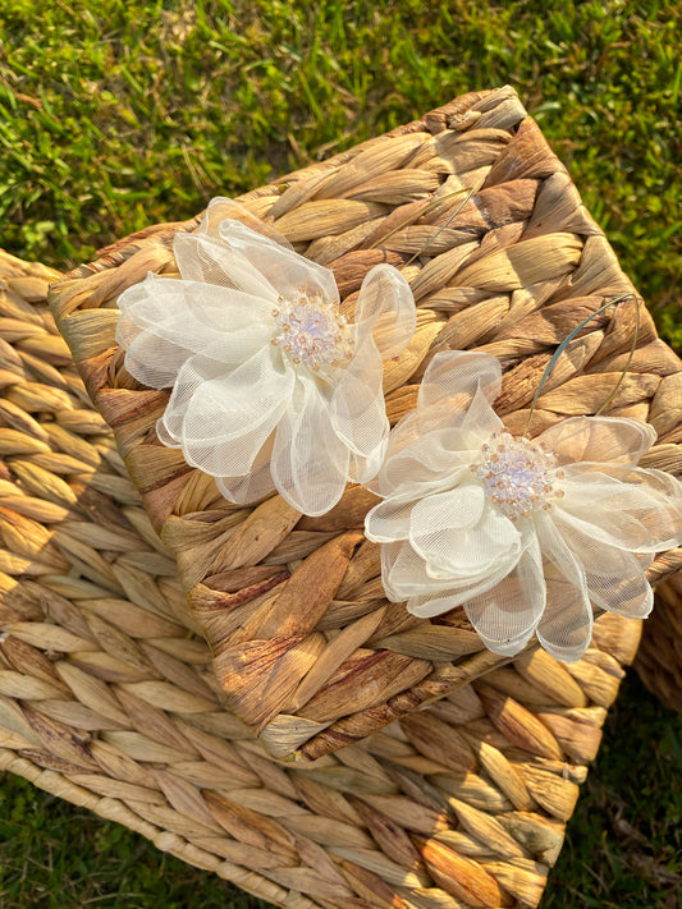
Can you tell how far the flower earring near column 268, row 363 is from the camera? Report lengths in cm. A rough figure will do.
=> 37 centimetres
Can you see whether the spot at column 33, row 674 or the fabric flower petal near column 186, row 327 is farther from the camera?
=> the spot at column 33, row 674
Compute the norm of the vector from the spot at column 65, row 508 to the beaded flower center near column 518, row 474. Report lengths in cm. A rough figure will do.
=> 16 centimetres
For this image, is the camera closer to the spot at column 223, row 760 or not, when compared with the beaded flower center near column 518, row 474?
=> no
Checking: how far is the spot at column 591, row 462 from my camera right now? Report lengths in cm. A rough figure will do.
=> 37 centimetres
